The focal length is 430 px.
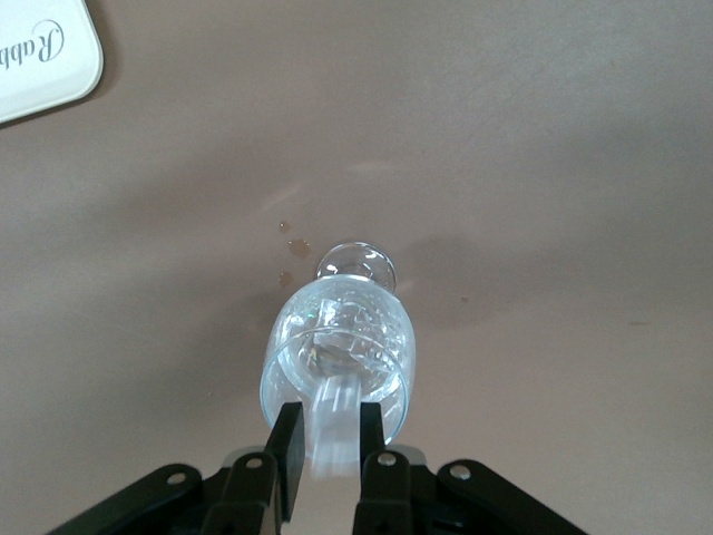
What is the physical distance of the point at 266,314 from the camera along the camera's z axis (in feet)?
1.264

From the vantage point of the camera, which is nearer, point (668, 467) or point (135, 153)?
point (135, 153)

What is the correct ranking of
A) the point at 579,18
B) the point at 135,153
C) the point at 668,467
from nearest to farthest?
the point at 579,18 → the point at 135,153 → the point at 668,467

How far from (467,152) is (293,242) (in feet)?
0.529

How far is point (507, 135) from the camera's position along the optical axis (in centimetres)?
34.0

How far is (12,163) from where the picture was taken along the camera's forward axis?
1.209ft

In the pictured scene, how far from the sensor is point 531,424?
1.302 ft

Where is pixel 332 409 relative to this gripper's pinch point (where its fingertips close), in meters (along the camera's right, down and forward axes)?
(-0.001, 0.001, 0.024)

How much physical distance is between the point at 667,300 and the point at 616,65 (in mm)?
197

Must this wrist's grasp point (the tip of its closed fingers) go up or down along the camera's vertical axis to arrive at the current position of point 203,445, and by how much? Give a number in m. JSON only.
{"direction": "down", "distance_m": 0.113}

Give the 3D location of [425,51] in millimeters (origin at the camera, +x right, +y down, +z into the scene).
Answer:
(51, -167, 330)

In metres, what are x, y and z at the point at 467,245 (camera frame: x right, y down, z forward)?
(0.091, -0.020, 0.362)

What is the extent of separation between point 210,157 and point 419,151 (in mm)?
173

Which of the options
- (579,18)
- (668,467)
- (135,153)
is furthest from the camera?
(668,467)

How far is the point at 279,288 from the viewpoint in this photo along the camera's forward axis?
37.9 cm

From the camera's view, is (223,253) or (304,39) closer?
(304,39)

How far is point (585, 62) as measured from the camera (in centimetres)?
32.5

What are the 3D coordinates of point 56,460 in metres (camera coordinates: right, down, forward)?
(-0.309, 0.196, 0.436)

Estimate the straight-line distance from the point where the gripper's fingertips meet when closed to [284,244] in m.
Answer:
0.228

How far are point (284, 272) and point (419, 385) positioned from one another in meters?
0.159

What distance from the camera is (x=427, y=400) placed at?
0.397 metres

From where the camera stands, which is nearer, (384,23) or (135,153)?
(384,23)

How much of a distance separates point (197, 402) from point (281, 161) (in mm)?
241

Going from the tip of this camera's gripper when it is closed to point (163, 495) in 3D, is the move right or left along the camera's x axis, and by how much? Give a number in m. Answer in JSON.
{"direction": "left", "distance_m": 0.036}

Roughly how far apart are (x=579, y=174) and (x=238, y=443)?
0.390 metres

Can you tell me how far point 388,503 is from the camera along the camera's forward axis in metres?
0.093

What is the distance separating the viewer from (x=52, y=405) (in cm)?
42.1
